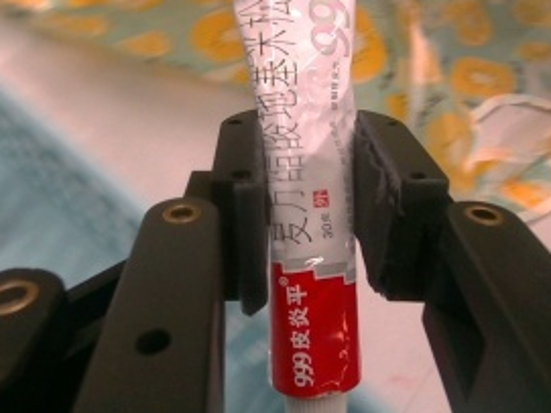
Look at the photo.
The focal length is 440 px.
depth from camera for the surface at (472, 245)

7.1cm

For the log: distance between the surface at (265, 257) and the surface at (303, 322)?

2.2cm

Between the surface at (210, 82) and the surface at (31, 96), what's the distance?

10.6cm

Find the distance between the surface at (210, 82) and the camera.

28.4cm

